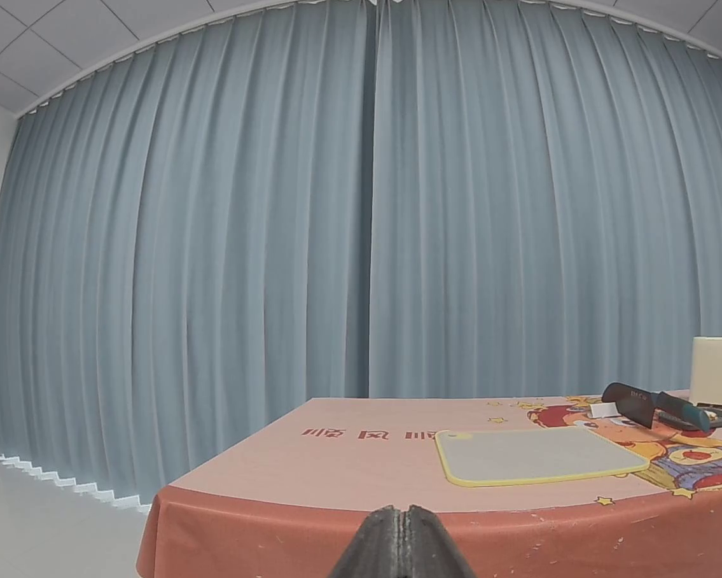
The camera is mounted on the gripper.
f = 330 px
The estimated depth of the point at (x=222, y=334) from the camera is 56.6 in.
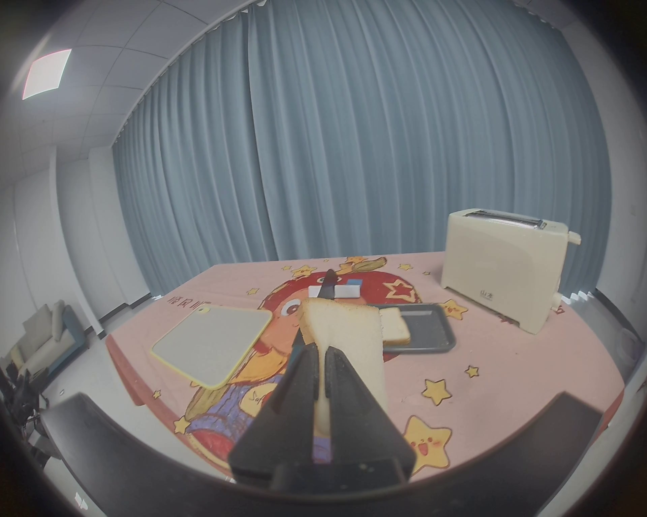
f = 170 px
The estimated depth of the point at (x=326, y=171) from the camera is 38.0 in.
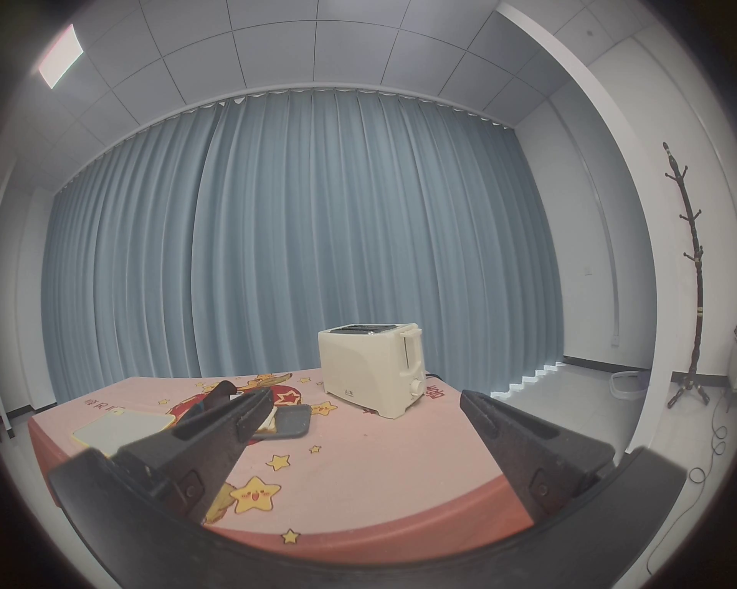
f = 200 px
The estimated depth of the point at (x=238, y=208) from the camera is 42.8 in.
